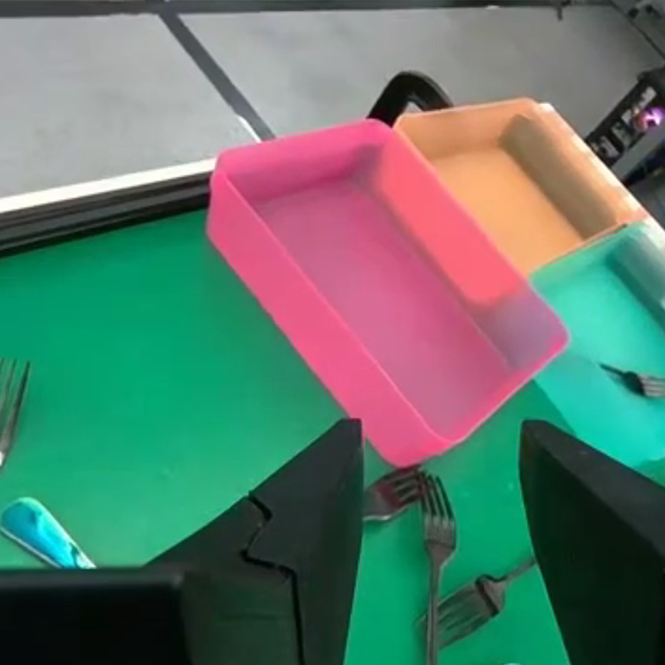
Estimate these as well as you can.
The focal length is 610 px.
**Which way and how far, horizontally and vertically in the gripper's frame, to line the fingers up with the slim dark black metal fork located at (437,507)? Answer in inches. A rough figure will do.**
Move the gripper 1 in to the right and 8 in down.

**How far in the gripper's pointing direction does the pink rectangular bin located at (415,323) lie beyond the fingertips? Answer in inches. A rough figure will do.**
15 in or so.

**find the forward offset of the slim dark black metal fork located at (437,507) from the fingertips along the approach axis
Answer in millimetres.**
That'd be 254 mm.

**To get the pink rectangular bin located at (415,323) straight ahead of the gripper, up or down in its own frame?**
For pointing at the pink rectangular bin located at (415,323), the required vertical shift in the end effector's frame is down.

